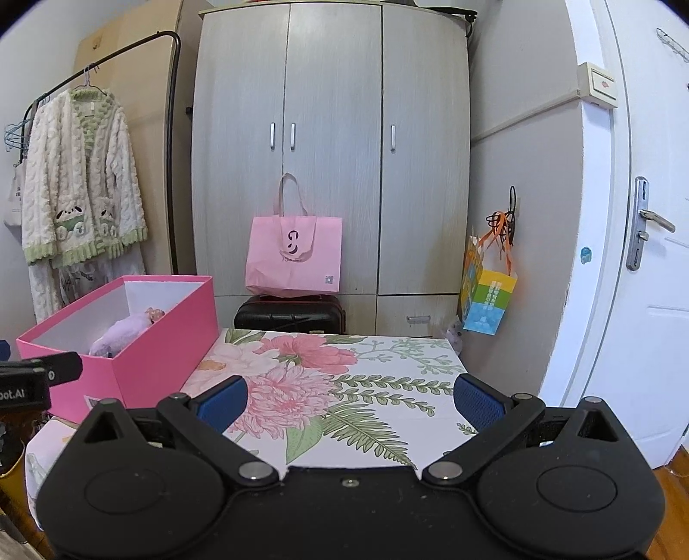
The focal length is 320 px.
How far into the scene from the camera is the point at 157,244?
46.66 inches

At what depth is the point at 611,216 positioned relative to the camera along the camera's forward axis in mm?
504

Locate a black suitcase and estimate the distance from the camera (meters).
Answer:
[290, 319], 0.995 meters

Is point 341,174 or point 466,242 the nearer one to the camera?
point 341,174

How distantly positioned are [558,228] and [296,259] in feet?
2.54

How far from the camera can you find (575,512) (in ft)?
0.12

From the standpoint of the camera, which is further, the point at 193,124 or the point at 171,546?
the point at 193,124

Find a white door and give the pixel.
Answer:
(646,302)

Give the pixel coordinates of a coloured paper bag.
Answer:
(488, 297)

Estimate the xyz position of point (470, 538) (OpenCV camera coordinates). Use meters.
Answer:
(0.019, 0.037, 0.039)

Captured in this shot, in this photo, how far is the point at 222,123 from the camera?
95.7 cm

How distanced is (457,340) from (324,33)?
4.229ft

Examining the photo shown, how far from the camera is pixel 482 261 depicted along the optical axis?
0.81 m

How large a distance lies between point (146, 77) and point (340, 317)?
1.33m

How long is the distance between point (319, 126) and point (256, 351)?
33.92 inches

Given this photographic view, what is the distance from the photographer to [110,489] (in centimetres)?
4.0

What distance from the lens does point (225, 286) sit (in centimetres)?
116.7

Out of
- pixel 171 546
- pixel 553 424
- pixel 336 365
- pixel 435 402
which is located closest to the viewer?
pixel 171 546

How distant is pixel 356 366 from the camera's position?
467 millimetres

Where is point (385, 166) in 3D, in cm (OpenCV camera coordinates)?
(12.6, -49.6, 106.5)

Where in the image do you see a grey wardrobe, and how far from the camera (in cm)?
(331, 129), 100.3 cm

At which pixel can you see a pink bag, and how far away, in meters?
(295, 256), 1.031 meters
